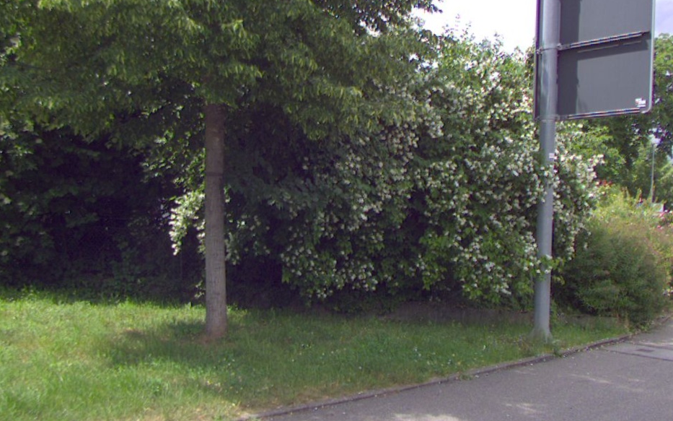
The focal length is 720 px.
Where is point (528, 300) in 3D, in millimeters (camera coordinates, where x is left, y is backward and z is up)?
(-2786, -10869, -1282)

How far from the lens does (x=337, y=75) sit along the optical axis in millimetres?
6416

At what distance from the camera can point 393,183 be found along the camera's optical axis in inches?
363

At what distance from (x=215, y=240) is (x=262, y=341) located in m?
2.33

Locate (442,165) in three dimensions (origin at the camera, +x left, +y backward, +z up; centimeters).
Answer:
(-136, -959, 57)

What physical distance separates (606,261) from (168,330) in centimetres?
640

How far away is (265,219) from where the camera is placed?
10322 mm

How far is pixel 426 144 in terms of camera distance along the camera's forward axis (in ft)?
33.4

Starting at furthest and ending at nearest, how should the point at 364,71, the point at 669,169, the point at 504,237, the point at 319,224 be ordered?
the point at 669,169
the point at 504,237
the point at 319,224
the point at 364,71

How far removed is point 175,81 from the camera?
800 centimetres

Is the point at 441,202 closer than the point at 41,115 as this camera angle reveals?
No

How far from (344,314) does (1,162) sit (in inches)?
226

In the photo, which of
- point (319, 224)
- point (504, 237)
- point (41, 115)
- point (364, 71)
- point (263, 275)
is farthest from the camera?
point (263, 275)

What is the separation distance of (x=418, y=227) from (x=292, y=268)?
2330 millimetres

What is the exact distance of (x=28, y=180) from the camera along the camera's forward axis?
36.2 ft

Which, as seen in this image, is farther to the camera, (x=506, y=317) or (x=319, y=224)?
(x=506, y=317)

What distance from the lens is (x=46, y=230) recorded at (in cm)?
1309

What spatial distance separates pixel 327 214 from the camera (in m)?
9.04

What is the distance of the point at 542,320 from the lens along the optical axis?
357 inches

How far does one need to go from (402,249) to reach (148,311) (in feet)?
12.3

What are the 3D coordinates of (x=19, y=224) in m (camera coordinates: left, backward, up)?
(5.40, -11.69, -0.22)

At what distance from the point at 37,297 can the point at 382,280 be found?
5.05 metres
